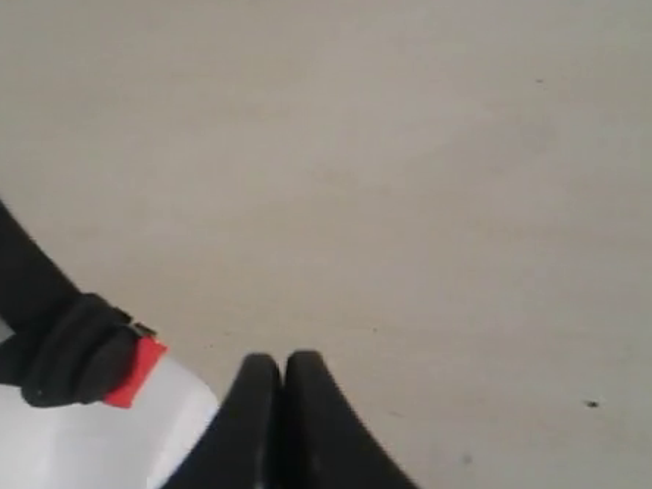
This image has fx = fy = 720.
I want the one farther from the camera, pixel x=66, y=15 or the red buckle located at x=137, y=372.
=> pixel x=66, y=15
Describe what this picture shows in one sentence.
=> A pale, lightly marked surface fills most of the view, with dark gripper fingers at the bottom edge and, at the lower left, a smooth white object with a black strap-like part and a small red piece on it.
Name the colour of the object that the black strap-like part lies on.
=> White
